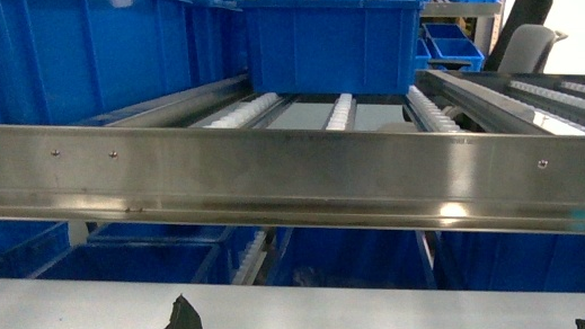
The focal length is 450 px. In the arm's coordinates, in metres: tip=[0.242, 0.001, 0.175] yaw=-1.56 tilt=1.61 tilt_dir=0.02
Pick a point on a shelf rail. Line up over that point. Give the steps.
Shelf rail: at (344, 179)
Spot straight below the gripper: below the picture
Offset right in the picture ≈ -0.017 m
Offset up in the picture ≈ 0.331 m
Picture right, in the arm's axes = (cos(yaw), sin(yaw)) = (cos(-1.56), sin(-1.56)) = (0.011, -1.000)
Picture up, in the arm's axes = (-sin(yaw), cos(yaw)) = (1.000, 0.011)
Move = offset right × picture right + offset up × picture up = -0.017 × (0.011, -1.000) + 0.331 × (1.000, 0.011) = (0.331, 0.021) m
Goal = tip + move = (0.242, 0.001) + (0.331, 0.021) = (0.573, 0.022) m
Length of the move = √(0.331² + 0.021²) = 0.332 m
Already lined up (within 0.02 m)? 0.332 ≥ 0.02, so no
